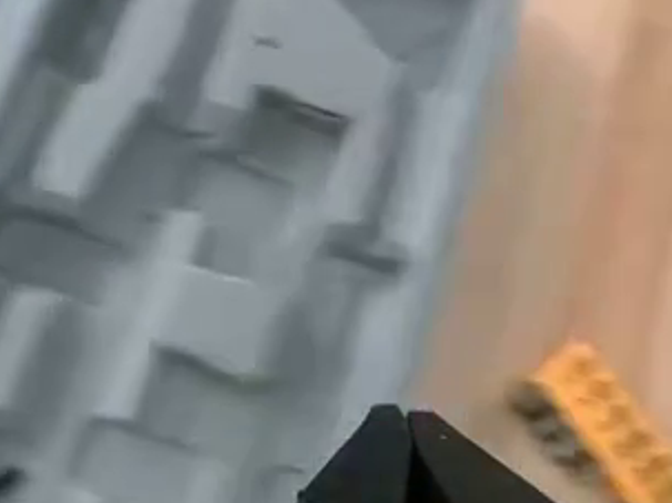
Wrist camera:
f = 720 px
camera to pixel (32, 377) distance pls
17.6 cm.
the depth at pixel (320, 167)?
19.1 cm.
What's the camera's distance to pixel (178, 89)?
19.2 cm.
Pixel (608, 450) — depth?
18.6 cm.
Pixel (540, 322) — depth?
20.0 cm.
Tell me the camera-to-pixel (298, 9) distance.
19.7 cm.
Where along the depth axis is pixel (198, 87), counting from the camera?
19.2 cm.
